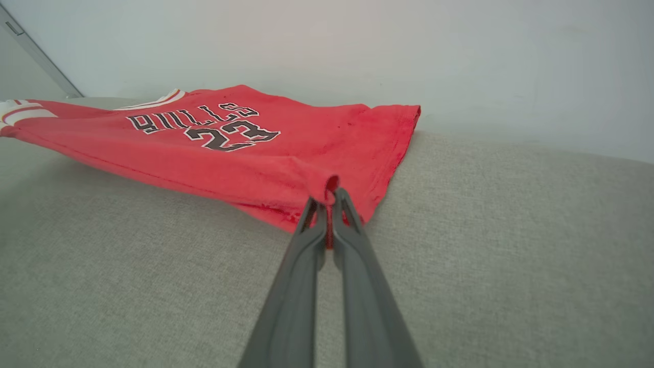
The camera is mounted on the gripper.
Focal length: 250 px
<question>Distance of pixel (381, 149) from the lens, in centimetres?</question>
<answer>26.8 cm</answer>
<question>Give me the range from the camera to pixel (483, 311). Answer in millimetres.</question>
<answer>160 mm</answer>
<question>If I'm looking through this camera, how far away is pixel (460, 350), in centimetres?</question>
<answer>14.8 cm</answer>
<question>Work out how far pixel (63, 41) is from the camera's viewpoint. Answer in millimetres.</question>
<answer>611 mm</answer>
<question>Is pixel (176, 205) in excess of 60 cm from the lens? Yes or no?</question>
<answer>No</answer>
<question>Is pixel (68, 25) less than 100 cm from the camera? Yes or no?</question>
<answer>Yes</answer>
